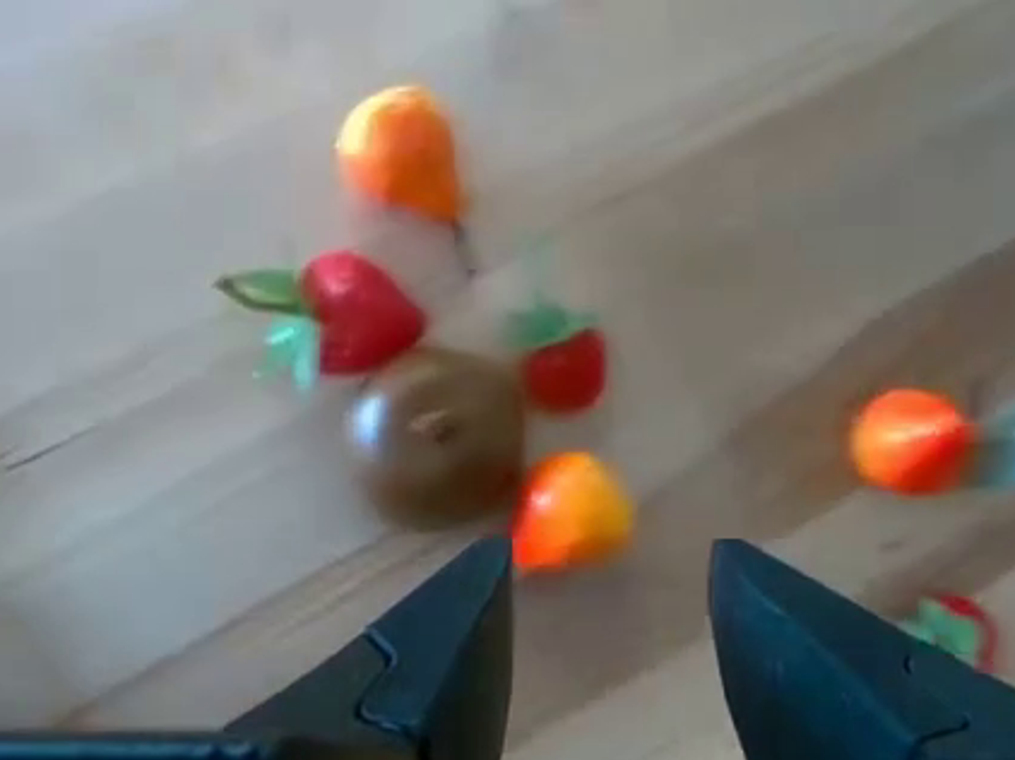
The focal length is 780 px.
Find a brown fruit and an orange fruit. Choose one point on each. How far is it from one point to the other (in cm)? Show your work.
Brown fruit: at (438, 417), depth ≈ 19.0 cm
Orange fruit: at (395, 145), depth ≈ 20.1 cm
Gap across the image ≈ 7.2 cm
Depth gap = 20.1 - 19.0 = 1.1 cm
Straight-line distance = sqrt(gap across the image^2 + depth gap^2) = sqrt(7.2^2 + 1.1^2) = 7.3 cm
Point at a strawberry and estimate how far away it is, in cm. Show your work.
Pixel: (347, 325)
Edges: (311, 262), (339, 374)
Span in pixels = sqrt((339 - 311)^2 + (374 - 262)^2) = 115 px
Actual span ≈ 3.0 cm
Depth = focal length * actual span / span in pixels = 780 * 3.0 / 115 = 20.3 cm
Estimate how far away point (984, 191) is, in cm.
25.2
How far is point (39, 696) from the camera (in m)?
0.20
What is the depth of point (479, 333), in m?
0.23
